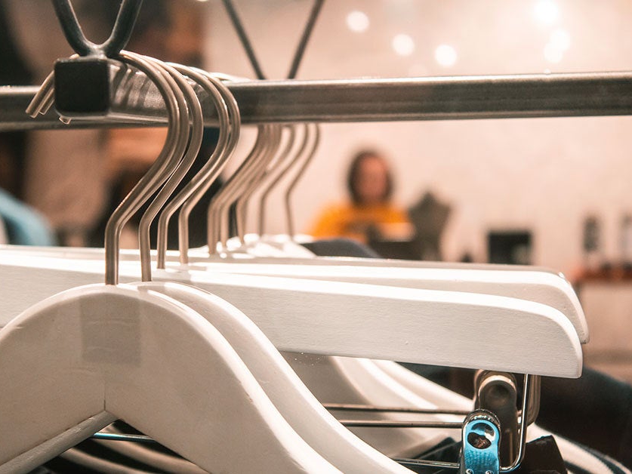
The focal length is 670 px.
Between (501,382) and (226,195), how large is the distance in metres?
0.26

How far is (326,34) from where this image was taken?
3.36 m

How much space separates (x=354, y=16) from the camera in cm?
336

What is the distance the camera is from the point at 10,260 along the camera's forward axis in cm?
41

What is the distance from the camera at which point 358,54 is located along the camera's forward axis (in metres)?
3.36

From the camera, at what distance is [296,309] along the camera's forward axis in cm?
38

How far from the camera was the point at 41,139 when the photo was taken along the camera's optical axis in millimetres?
2801

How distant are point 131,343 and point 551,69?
3.10 meters

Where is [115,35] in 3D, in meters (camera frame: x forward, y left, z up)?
(0.32, 0.09, 0.10)

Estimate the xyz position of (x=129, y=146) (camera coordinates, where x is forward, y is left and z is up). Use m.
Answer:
(2.67, 0.74, 0.36)

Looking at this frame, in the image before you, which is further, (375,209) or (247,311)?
(375,209)

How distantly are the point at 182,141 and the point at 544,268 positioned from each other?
29 cm

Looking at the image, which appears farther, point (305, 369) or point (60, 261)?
point (305, 369)

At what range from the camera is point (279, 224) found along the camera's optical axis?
3410 millimetres

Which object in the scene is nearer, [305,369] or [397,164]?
[305,369]

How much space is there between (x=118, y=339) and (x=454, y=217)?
10.2ft

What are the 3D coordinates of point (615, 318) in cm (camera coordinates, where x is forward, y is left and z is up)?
(321, -143, -39)

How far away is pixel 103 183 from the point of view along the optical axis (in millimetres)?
2838

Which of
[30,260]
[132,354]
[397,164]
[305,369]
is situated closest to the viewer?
[132,354]

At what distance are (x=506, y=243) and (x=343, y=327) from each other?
9.16ft

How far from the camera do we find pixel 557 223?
10.7 ft

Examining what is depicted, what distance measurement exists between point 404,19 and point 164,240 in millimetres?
3184

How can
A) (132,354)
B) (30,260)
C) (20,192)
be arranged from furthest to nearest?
(20,192) > (30,260) > (132,354)
